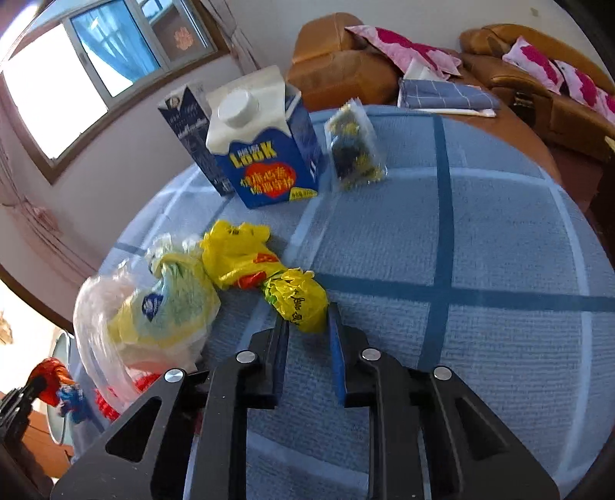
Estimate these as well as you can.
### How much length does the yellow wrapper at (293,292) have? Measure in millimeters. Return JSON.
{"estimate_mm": 38}

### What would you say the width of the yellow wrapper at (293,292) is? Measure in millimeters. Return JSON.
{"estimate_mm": 25}

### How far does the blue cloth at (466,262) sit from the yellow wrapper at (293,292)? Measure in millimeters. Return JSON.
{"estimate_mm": 101}

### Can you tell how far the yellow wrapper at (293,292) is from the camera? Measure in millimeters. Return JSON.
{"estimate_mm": 117}

